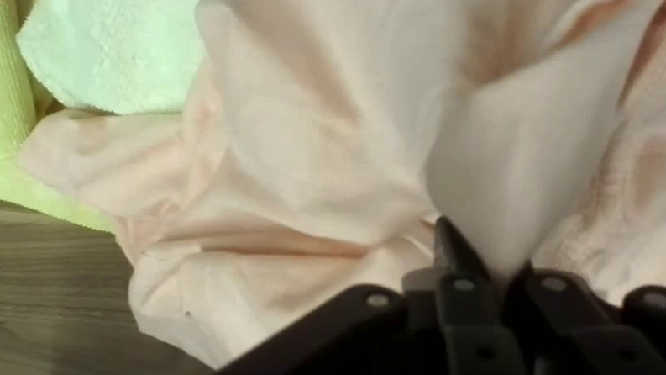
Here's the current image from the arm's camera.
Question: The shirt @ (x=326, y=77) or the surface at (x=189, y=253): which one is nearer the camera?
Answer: the shirt @ (x=326, y=77)

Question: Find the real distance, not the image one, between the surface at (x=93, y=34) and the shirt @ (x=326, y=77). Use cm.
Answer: 13.5 cm

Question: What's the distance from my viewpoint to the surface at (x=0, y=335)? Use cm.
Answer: 45.0 cm

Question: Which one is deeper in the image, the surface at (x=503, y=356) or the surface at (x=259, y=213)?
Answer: the surface at (x=259, y=213)

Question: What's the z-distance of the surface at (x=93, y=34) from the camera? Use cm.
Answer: 28.0 cm

